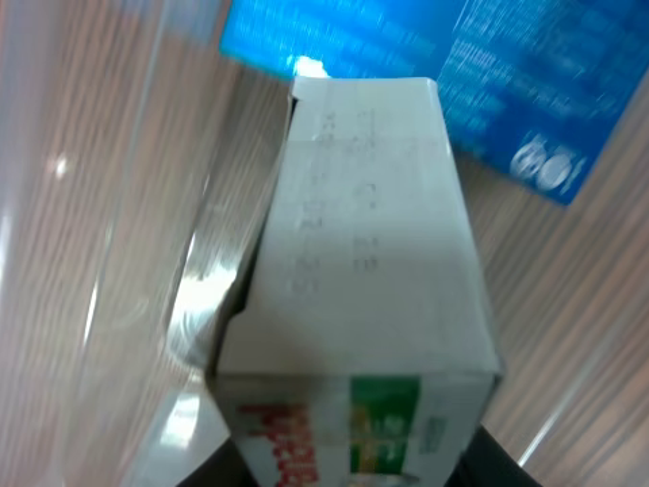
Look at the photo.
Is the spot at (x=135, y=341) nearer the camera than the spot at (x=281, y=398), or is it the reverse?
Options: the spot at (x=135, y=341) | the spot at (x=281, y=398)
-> the spot at (x=281, y=398)
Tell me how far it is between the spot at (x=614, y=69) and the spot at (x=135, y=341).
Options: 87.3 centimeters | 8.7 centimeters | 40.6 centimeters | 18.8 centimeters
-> 18.8 centimeters
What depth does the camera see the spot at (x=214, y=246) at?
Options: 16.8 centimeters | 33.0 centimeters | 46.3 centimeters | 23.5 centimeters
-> 16.8 centimeters
